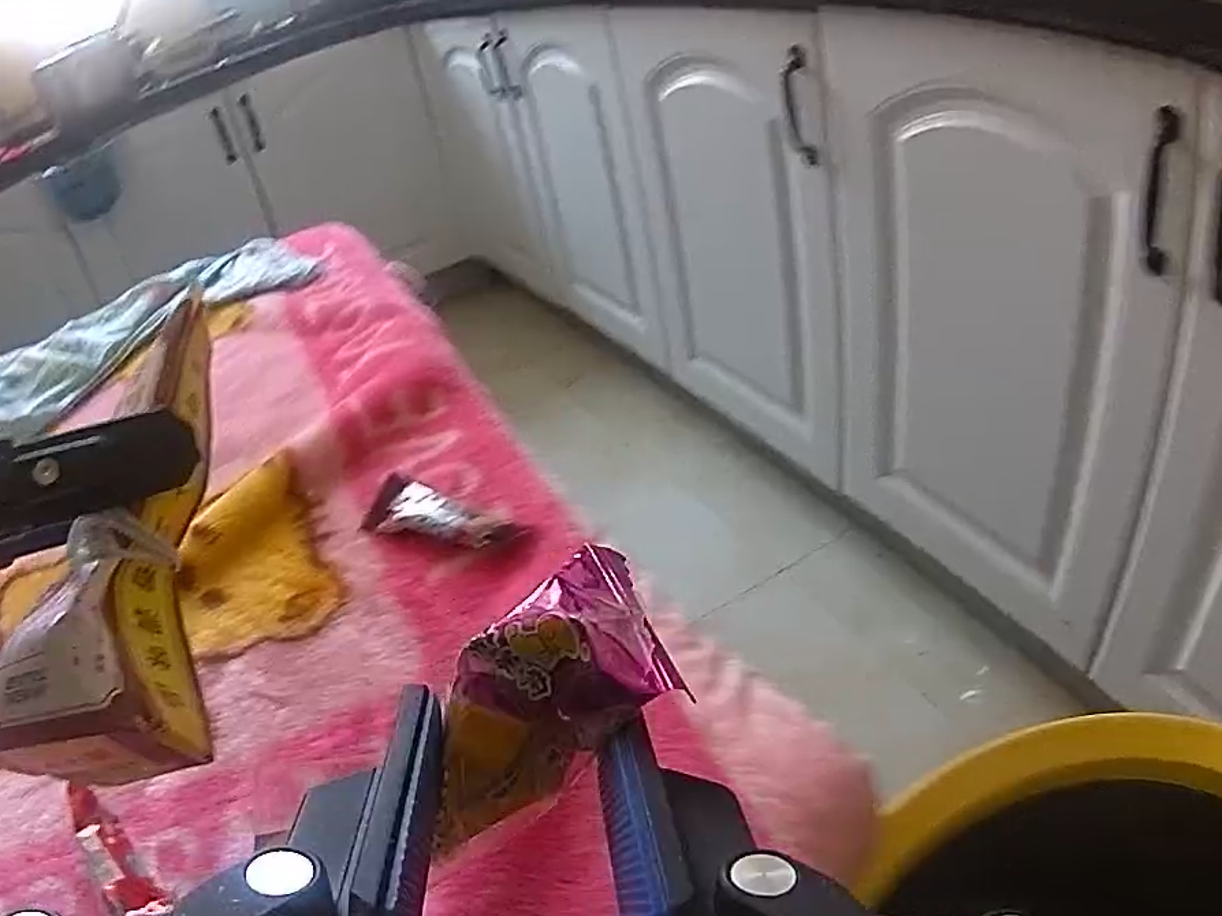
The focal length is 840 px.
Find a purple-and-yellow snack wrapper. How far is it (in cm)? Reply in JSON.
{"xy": [576, 661], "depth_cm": 11.2}
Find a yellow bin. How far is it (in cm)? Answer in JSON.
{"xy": [1191, 859], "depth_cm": 24.3}
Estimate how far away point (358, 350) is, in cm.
54.4
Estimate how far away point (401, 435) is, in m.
0.45
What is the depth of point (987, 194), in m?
0.58
